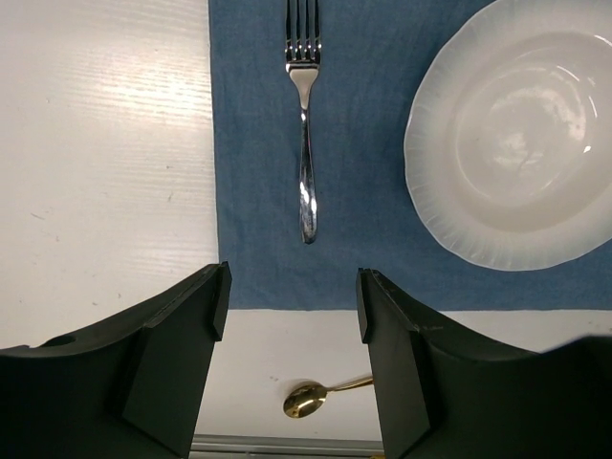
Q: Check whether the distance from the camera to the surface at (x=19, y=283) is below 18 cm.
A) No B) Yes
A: A)
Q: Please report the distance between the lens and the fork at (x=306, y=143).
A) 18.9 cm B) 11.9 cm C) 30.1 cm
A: C)
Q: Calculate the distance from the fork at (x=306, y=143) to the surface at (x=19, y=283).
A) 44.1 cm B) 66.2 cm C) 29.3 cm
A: C)
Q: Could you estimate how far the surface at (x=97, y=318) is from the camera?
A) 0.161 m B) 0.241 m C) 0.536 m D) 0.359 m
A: D)
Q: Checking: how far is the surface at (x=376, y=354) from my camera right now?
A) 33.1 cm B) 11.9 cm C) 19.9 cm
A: B)
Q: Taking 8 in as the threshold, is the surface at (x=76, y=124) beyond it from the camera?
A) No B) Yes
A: B)
